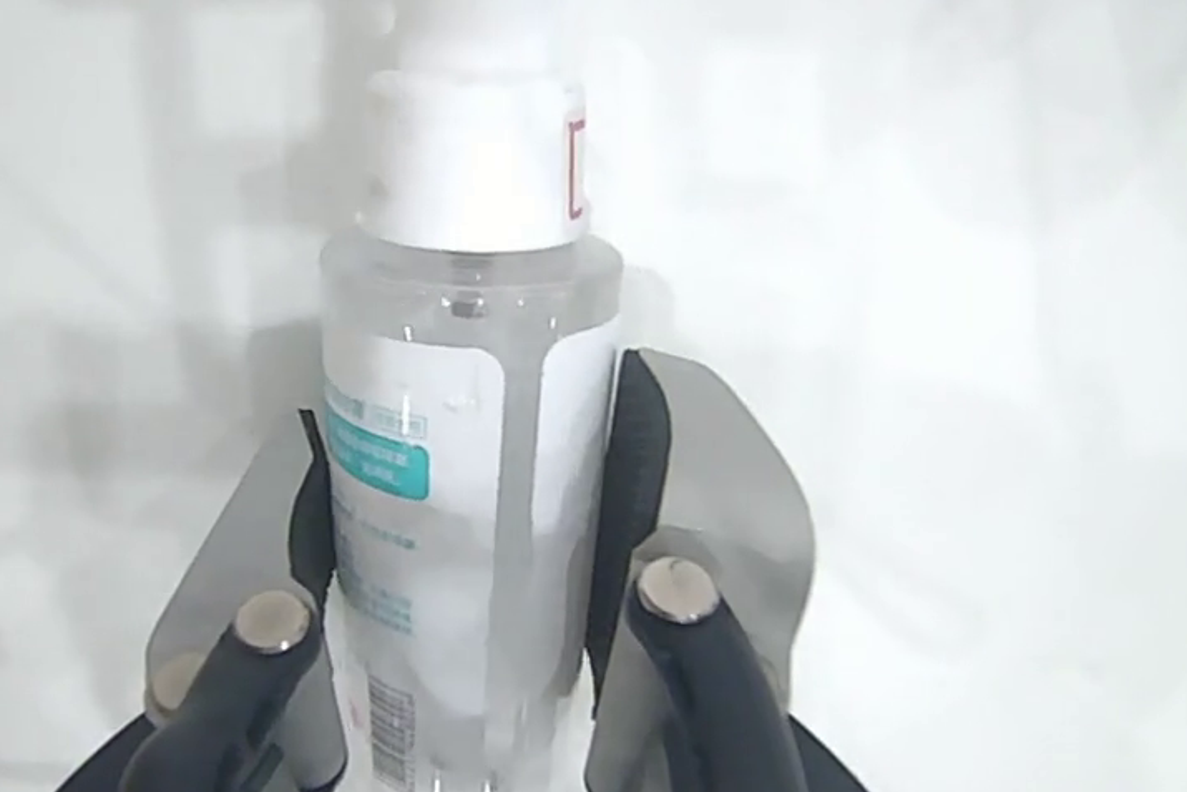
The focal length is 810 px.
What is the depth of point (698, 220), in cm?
12.8
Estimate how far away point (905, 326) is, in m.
0.135
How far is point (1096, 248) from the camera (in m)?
0.129
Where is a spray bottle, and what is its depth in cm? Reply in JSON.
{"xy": [473, 293], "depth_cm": 8.7}
